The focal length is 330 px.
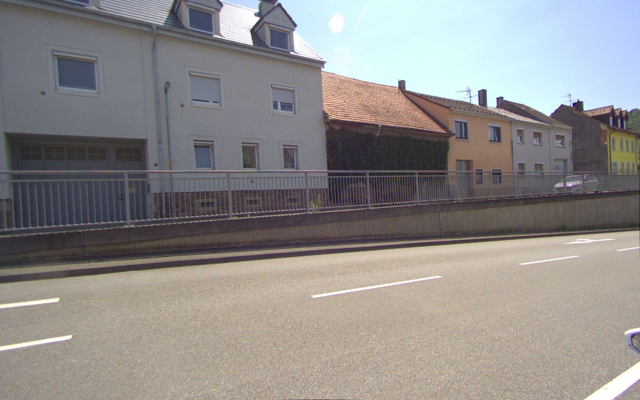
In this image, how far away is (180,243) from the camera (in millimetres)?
8451

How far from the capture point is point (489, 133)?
28.5m

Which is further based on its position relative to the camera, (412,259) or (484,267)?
(412,259)

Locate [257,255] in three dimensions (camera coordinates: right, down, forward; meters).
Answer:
(-1.66, 1.30, 8.39)

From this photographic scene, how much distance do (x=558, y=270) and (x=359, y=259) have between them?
176 inches

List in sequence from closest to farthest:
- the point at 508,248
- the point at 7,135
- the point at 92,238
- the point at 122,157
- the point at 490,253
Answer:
the point at 92,238 → the point at 490,253 → the point at 508,248 → the point at 7,135 → the point at 122,157

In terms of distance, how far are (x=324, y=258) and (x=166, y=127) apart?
9.56 meters

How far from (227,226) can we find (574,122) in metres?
52.5

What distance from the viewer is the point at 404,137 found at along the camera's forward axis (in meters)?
21.5

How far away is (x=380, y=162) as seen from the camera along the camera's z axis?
20.2m

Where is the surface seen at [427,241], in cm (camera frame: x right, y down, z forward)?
(374, 135, 1168)

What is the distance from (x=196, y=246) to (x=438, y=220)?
9.58 metres

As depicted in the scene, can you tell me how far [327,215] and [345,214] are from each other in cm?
72

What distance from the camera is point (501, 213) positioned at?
16.0 m

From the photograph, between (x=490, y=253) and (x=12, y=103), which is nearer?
(x=490, y=253)

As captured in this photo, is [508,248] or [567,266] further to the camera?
[508,248]

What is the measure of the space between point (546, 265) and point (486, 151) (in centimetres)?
2202

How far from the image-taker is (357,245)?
33.1 ft

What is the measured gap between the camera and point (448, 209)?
14.0 meters

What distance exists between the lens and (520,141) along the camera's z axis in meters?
30.7

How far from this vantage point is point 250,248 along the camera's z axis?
29.6 ft

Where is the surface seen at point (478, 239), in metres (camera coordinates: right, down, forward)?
(6.29, 1.43, 13.22)

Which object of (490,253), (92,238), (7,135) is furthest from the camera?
(7,135)
